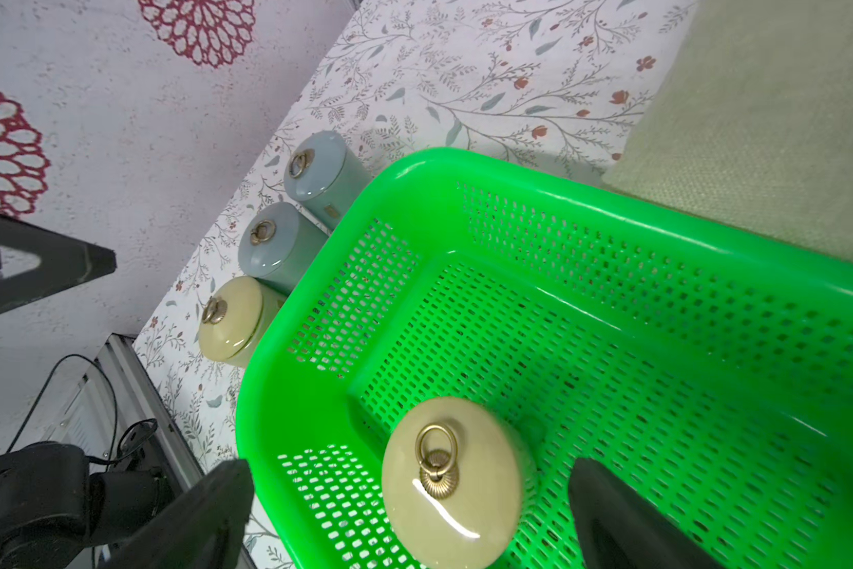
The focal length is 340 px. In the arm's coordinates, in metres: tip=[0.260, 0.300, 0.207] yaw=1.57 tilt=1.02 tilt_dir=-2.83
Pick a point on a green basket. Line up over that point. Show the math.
Green basket: at (672, 346)
Going straight down, the gripper lands at: (500, 483)
Error right in the picture ~ 0.106 m
Error up in the picture ~ 0.079 m
Picture right, in the arm's axes = (cos(yaw), sin(yaw)) = (cos(1.57), sin(1.57)) = (0.001, 1.000)
Picture up, in the arm's axes = (-sin(yaw), cos(yaw)) = (-1.000, 0.001)
Move = error right * picture right + error up * picture up = 0.106 * (0.001, 1.000) + 0.079 * (-1.000, 0.001) = (-0.079, 0.106) m
New position = tip + move = (0.260, 0.300) + (-0.079, 0.106) = (0.181, 0.406) m
Length of the move = sqrt((-0.079)**2 + 0.106**2) = 0.132 m
Lined up already (within 0.02 m)? 0.132 >= 0.02, so no
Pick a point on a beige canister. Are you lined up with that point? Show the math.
Beige canister: at (460, 475)
Going straight down, the gripper lands at: (500, 483)
Error right in the picture ~ -0.020 m
Error up in the picture ~ 0.003 m
Picture right, in the arm's axes = (cos(yaw), sin(yaw)) = (cos(1.57), sin(1.57)) = (0.001, 1.000)
Picture up, in the arm's axes = (-sin(yaw), cos(yaw)) = (-1.000, 0.001)
Move = error right * picture right + error up * picture up = -0.020 * (0.001, 1.000) + 0.003 * (-1.000, 0.001) = (-0.003, -0.020) m
New position = tip + move = (0.260, 0.300) + (-0.003, -0.020) = (0.257, 0.280) m
Length of the move = sqrt((-0.003)**2 + (-0.020)**2) = 0.02022 m
Lined up (within 0.02 m)? 0.02022 >= 0.02, so no
